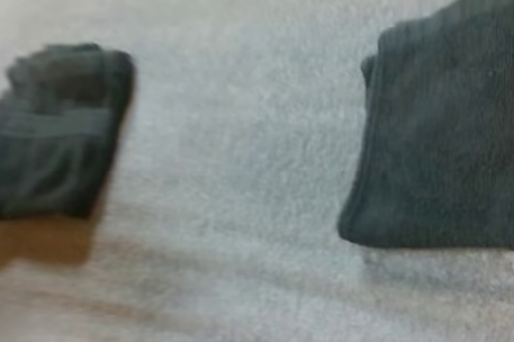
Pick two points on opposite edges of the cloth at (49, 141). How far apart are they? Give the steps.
Real size ≈ 14.0 cm
Opposite edges: (18, 217), (89, 44)
Apparent size = √((89 − 18)² + (217 − 44)²) = 187 px
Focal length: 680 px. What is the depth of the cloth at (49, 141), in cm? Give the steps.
Depth = focal length × real size / apparent size = 680 × 14.0 / 187 = 50.9 cm
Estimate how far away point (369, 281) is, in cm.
35.9
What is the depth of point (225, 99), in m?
0.435
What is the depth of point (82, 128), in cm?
49.1
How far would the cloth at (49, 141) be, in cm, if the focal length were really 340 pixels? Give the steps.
Depth = focal length × real size / apparent size = 340 × 14.0 / 187 = 25.5 cm
